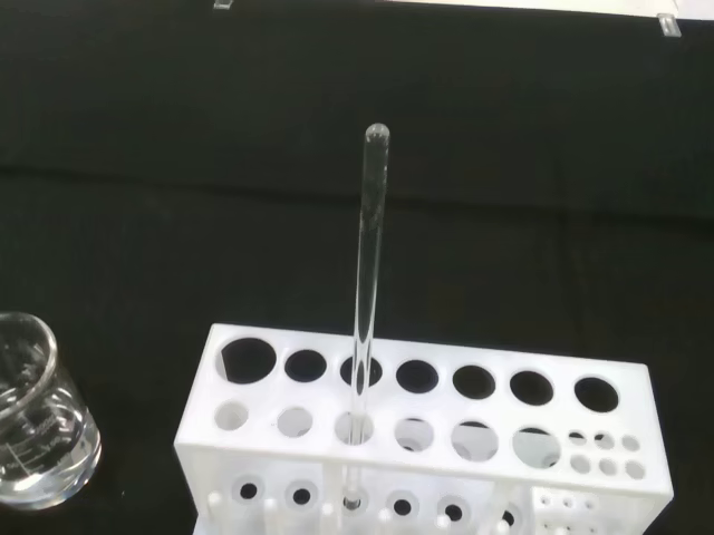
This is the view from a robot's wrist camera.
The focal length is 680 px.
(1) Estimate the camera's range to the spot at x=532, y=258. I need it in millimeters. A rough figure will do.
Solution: 519
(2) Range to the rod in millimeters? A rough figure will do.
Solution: 264
